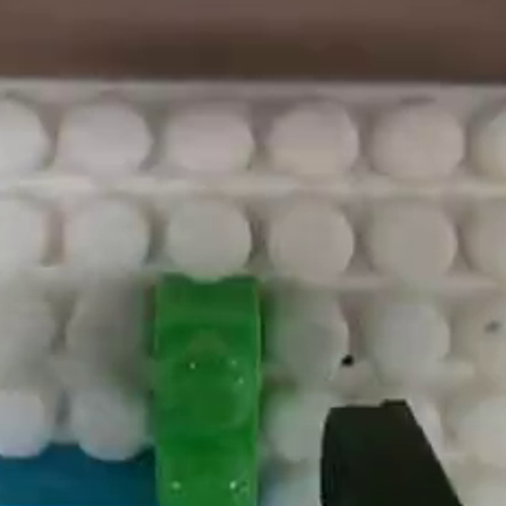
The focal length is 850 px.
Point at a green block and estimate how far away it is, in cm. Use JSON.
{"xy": [207, 329], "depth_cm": 24.2}
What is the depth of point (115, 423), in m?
0.277
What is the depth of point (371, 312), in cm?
26.8
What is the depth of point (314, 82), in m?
0.286
